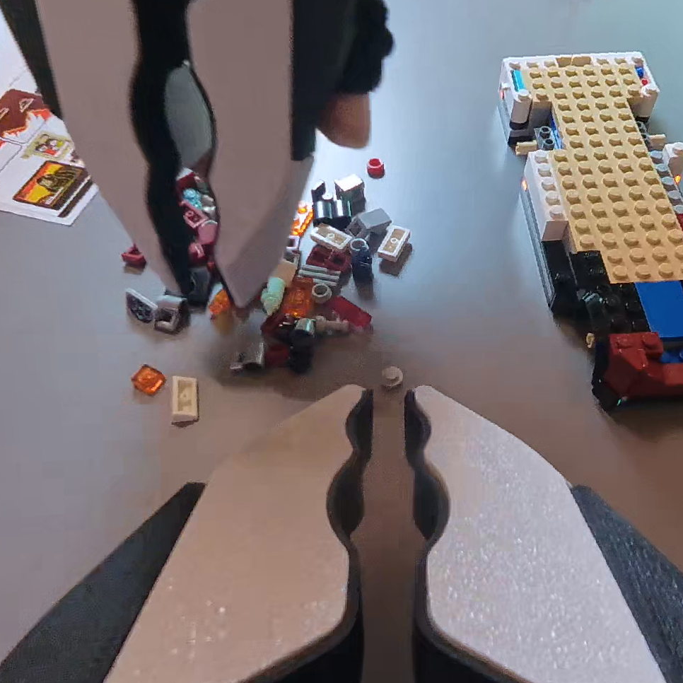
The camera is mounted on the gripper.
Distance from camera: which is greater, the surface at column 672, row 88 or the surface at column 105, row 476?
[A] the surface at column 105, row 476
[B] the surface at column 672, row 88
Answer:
[B] the surface at column 672, row 88
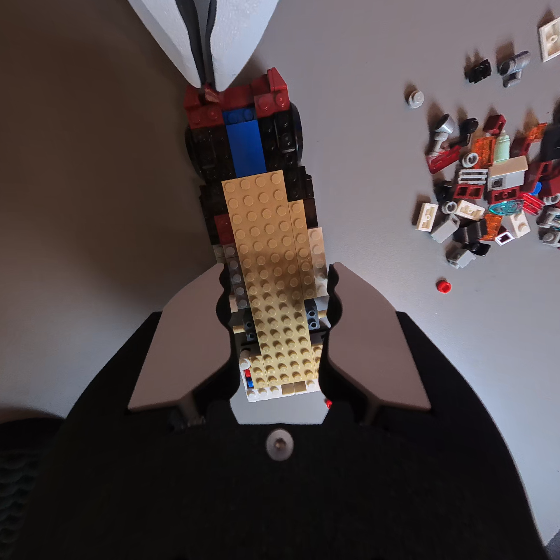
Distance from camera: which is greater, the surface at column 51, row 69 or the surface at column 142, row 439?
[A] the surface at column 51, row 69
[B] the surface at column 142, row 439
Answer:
[A] the surface at column 51, row 69
